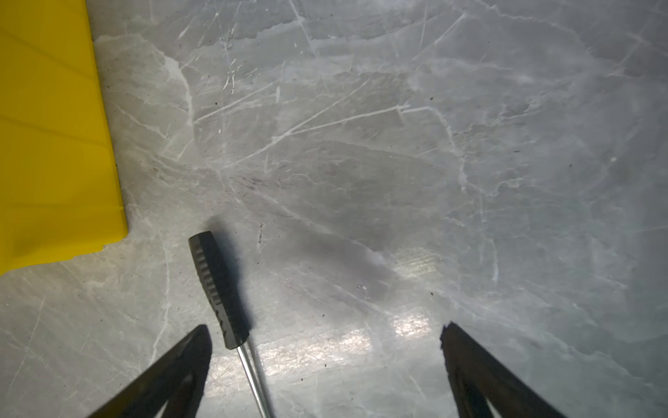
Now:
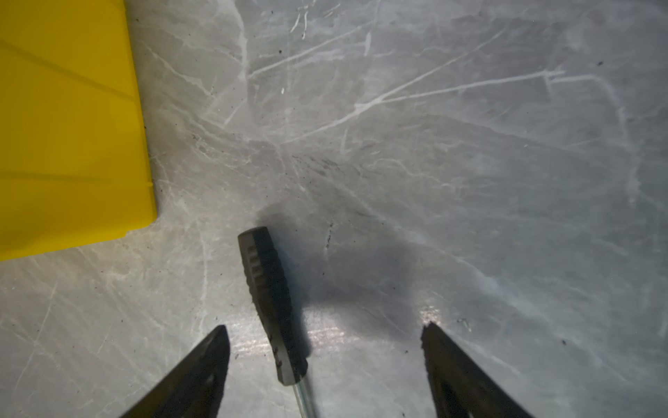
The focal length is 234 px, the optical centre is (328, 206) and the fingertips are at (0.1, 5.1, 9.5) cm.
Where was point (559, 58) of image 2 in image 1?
[405, 97]
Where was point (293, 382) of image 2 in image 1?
[235, 345]
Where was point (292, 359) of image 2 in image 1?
[234, 328]
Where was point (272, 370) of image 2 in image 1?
[222, 343]
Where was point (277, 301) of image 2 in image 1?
[219, 285]
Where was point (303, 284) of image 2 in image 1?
[244, 273]
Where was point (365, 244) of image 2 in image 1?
[287, 237]
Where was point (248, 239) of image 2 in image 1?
[194, 240]
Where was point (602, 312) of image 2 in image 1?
[454, 268]
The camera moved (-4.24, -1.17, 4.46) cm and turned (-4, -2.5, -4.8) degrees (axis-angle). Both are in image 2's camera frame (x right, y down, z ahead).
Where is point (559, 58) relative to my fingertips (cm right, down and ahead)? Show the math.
Match in image 1: (405, 97)
Lens distortion: small
With the camera's turn undone = (405, 97) rotated by (4, 2.5, 4.8) degrees = (430, 82)
Disparity in x = 430 - 559 = -129 px
Pixels from centre = 430 - 328 = 102 px
Depth = (focal length · move right - pixels from centre · move ahead) / disparity = (234 · (-4.24) - 102 · 4.46) / (-129) = (-992.16 - 454.92) / (-129) = -1447.08 / (-129) = 11.2 cm
Right of the camera ≈ 11.1 cm
Down from the camera ≈ -6.6 cm
From the fingertips = (right, down, depth) - fingertips = (11.1, -6.6, 11.2) - (0.1, 5.1, 9.5) = (11.0, -11.7, 1.7) cm
Is that point where the fingertips would close? no
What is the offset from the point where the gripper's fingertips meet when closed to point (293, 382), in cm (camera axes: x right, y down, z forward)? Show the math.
Match in image 1: (235, 345)
Lens distortion: small
With the camera's turn undone = (235, 345) rotated by (4, 2.5, 4.8) degrees = (240, 314)
Disparity in y = 314 - 382 = -68 px
Pixels from centre = 314 - 206 = 108 px
Depth = (focal length · move down - pixels from centre · move ahead) / disparity = (234 · (-1.17) - 108 · 4.46) / (-68) = (-273.78 - 481.68) / (-68) = -755.46 / (-68) = 11.1 cm
Right of the camera ≈ -1.7 cm
Down from the camera ≈ 7.8 cm
From the fingertips = (right, down, depth) - fingertips = (-1.7, 7.8, 11.1) - (0.1, 5.1, 9.5) = (-1.8, 2.7, 1.6) cm
Is that point where the fingertips would close? no
